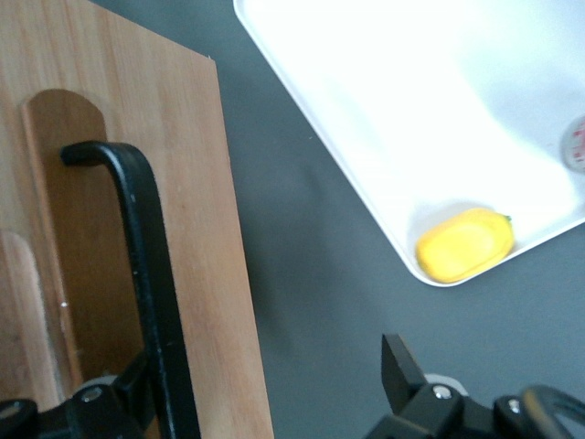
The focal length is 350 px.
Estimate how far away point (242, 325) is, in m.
0.218
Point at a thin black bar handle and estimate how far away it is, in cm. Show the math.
Position in the image: (129, 166)
Opposite edges: (98, 141), (196, 412)
Size in the image = sqrt((196 - 98)^2 + (412 - 141)^2) = 288 px
True size: about 9.7 cm
Distance from the camera = focal length * true size / size in the image = 350 * 9.7 / 288 = 11.8 cm
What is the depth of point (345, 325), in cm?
39.0
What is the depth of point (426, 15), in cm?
31.4
